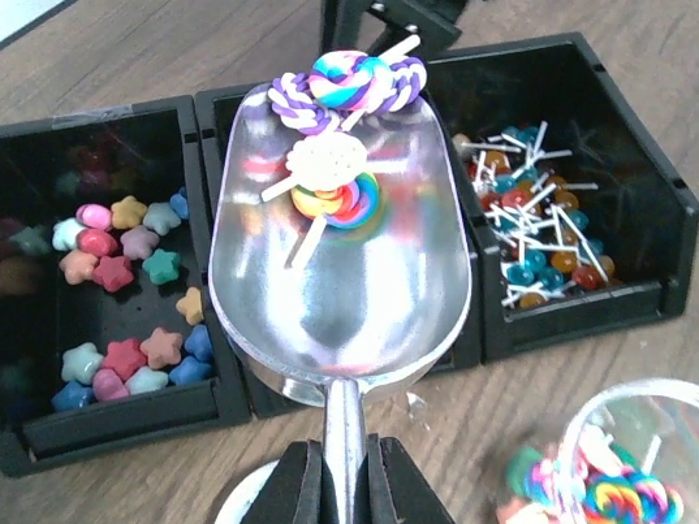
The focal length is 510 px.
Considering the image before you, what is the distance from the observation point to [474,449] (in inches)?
10.79

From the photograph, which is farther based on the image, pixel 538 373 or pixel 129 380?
pixel 538 373

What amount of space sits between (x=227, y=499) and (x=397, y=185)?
0.20 metres

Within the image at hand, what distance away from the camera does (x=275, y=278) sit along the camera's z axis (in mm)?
120

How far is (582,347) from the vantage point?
30.5 centimetres

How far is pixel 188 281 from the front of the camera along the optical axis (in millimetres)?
316

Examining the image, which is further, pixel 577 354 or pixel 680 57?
pixel 680 57

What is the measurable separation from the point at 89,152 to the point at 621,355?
1.113 feet

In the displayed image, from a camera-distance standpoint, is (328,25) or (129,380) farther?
(328,25)

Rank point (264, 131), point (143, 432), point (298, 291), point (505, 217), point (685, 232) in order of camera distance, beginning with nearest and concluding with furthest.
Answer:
point (298, 291) < point (264, 131) < point (143, 432) < point (685, 232) < point (505, 217)

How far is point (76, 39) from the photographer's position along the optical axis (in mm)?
439

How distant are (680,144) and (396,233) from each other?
1.183 ft

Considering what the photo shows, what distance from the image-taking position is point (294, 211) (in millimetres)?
133

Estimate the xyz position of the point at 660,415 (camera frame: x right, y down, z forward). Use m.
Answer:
(0.134, 0.066, 0.216)

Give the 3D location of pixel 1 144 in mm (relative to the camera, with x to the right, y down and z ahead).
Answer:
(-192, -65, 279)

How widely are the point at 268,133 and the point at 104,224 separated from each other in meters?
0.23

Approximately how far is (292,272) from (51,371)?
229 millimetres

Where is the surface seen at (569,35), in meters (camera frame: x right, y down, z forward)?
(0.137, -0.141, 0.323)

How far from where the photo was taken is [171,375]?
278 mm

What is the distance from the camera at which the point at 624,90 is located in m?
0.42

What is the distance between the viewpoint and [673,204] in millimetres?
267

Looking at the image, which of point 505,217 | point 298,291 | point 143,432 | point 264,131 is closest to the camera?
point 298,291
